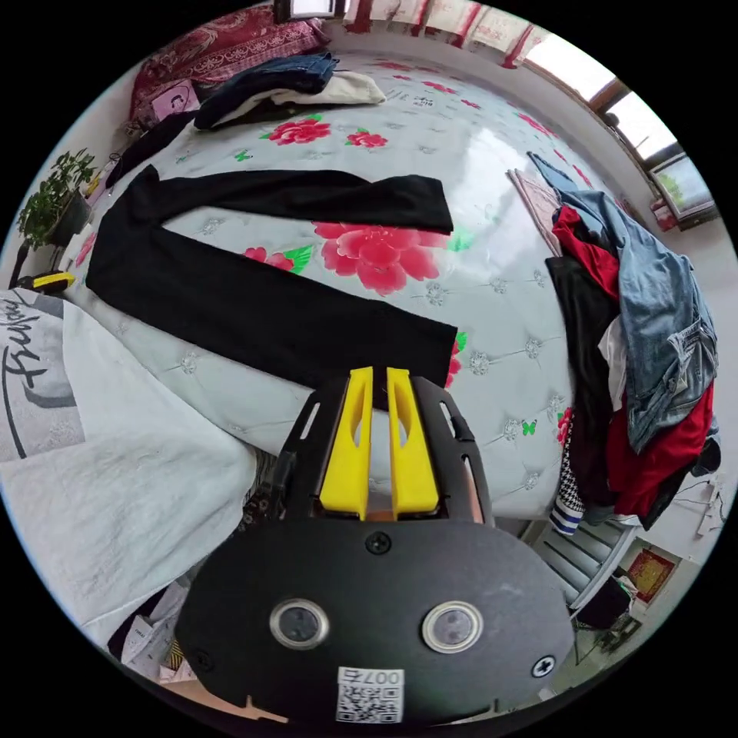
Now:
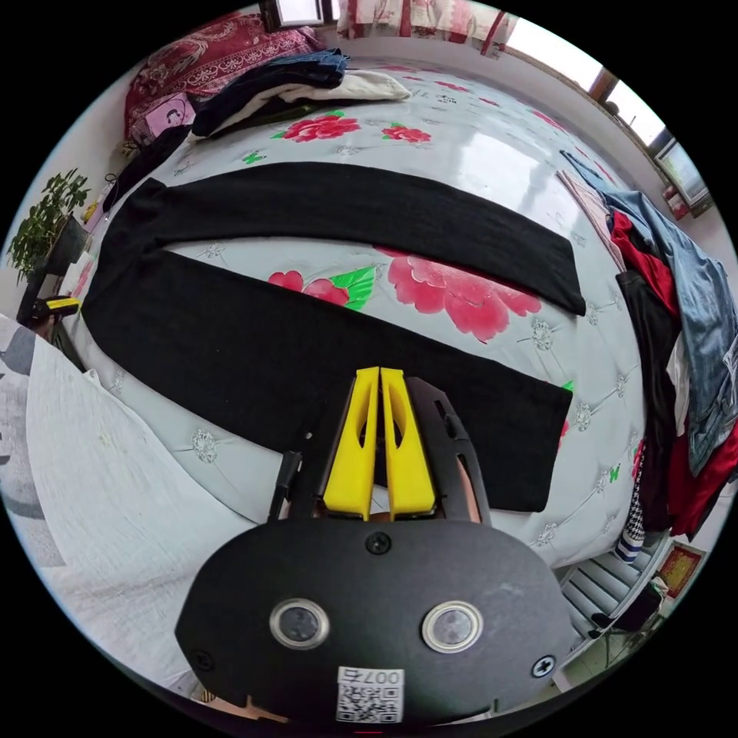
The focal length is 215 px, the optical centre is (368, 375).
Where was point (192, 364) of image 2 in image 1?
[187, 307]
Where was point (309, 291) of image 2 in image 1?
[269, 261]
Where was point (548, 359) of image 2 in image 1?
[440, 313]
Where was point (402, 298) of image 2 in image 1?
[328, 266]
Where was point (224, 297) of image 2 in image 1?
[213, 263]
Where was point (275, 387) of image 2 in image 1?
[241, 319]
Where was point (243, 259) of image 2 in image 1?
[228, 238]
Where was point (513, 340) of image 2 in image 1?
[408, 296]
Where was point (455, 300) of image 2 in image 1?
[366, 267]
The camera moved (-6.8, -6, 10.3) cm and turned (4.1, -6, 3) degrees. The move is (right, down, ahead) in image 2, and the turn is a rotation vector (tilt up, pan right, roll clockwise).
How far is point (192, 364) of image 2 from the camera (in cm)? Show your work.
Match in image 1: (187, 307)
Lens distortion: too large to triangulate
Depth ≈ 19.1 cm
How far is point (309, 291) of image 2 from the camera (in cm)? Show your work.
Match in image 1: (269, 261)
Lens distortion: too large to triangulate
Depth ≈ 20.2 cm
